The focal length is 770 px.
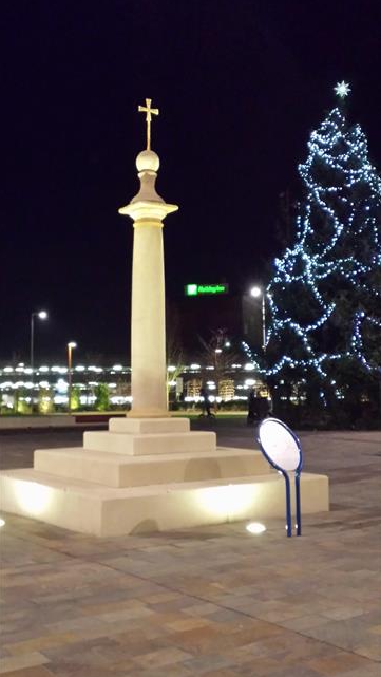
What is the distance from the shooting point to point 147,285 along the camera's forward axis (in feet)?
39.0

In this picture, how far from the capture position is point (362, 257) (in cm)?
2970

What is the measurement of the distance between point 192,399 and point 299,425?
85.8ft

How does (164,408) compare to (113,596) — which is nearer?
(113,596)

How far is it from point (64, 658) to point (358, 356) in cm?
2472

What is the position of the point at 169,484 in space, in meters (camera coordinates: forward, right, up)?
(10.33, -0.28, -1.95)

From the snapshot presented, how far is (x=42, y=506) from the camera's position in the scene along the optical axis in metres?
10.2

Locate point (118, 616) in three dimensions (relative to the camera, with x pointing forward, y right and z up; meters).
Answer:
(5.80, -0.54, -2.09)

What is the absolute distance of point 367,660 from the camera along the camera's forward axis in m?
4.90

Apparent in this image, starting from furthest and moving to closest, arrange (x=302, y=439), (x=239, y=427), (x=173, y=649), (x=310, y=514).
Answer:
(x=239, y=427) → (x=302, y=439) → (x=310, y=514) → (x=173, y=649)

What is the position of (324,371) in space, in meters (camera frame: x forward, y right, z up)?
(29.11, 5.06, -1.24)

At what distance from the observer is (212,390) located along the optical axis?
61496 mm

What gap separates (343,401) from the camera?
30.4 meters

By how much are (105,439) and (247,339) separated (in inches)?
797

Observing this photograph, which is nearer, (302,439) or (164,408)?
(164,408)

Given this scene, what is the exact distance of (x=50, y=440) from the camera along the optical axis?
2613cm

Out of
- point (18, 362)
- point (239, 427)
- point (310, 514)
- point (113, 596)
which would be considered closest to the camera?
point (113, 596)

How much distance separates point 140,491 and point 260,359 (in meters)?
21.6

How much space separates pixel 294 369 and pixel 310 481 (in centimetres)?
1948

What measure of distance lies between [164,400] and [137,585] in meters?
5.30

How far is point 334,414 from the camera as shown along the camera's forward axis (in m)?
30.7

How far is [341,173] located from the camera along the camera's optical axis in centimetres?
3005

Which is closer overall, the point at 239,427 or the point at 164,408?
the point at 164,408
